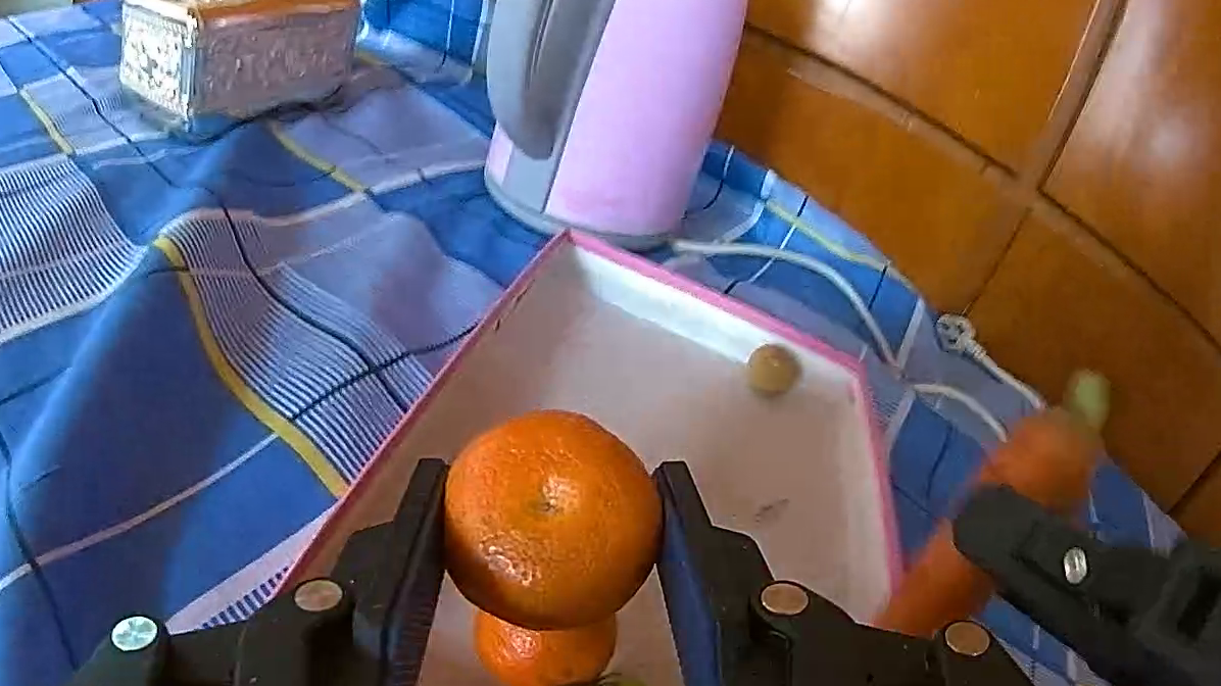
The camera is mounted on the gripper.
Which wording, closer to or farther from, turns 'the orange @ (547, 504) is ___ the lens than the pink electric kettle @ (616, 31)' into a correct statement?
closer to
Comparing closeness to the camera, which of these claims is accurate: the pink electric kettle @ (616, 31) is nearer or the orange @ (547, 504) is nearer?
the orange is nearer
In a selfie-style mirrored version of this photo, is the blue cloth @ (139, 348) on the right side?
yes
